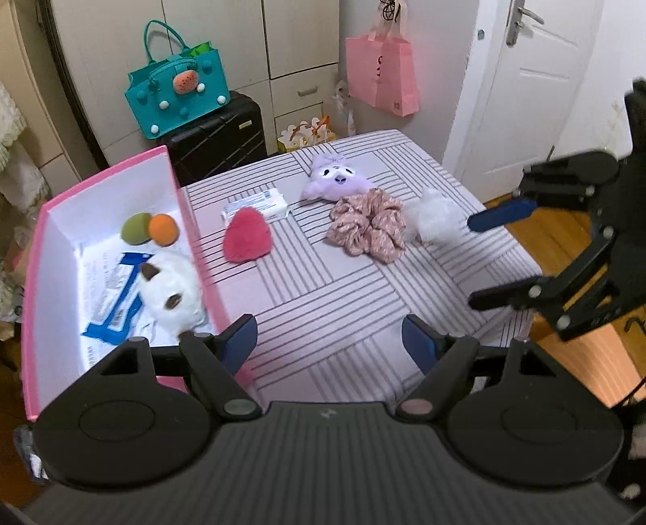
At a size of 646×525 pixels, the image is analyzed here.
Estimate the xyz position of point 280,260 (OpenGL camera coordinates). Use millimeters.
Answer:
(-52, -12, -349)

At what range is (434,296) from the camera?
32.0cm

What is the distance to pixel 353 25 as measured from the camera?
0.951 metres

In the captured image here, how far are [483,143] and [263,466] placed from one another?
116.5cm

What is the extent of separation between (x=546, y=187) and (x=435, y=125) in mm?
829

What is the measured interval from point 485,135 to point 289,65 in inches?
31.09

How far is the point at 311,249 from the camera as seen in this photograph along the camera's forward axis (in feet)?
1.180

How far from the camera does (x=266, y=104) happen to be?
1106mm

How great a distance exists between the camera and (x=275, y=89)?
1075 millimetres

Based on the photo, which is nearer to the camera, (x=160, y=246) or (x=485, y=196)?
(x=160, y=246)

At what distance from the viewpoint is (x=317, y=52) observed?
104.8cm

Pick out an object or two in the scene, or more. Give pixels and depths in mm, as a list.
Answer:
- striped table (323,291): 325 mm
- red fuzzy heart (247,238): 330 mm
- pink cardboard box (178,194): 281 mm
- white plush cat (171,289): 246 mm

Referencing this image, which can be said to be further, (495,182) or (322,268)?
(495,182)

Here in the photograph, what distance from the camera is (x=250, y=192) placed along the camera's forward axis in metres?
0.421

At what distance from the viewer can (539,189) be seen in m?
0.172

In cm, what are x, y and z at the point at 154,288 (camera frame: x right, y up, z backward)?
(-15.7, -3.5, -24.3)

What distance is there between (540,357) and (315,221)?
334 mm
